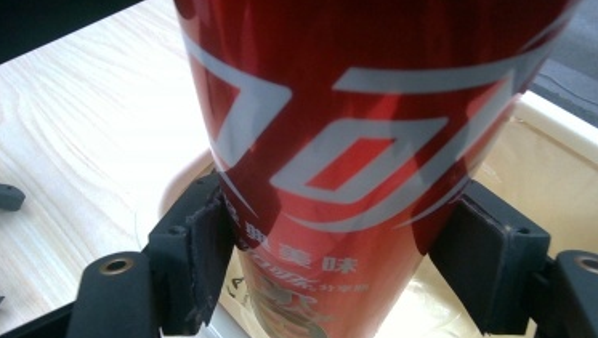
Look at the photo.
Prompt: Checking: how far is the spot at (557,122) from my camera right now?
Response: 14.9 centimetres

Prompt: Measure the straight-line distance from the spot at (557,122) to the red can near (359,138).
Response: 14.4 centimetres

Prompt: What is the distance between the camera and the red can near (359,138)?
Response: 4.9 centimetres

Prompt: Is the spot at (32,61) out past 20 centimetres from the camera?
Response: yes

